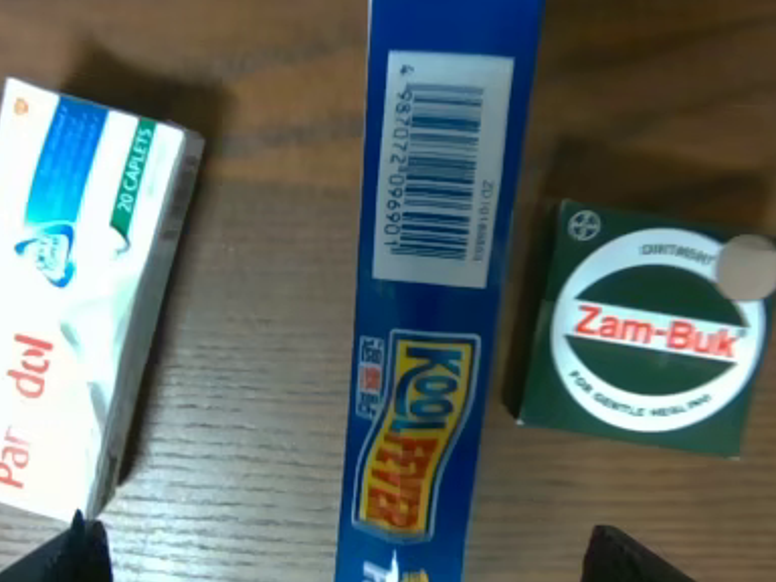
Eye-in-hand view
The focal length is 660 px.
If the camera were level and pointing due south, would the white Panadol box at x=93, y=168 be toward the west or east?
east

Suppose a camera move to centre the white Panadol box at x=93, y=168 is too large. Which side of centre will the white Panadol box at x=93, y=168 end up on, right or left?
right

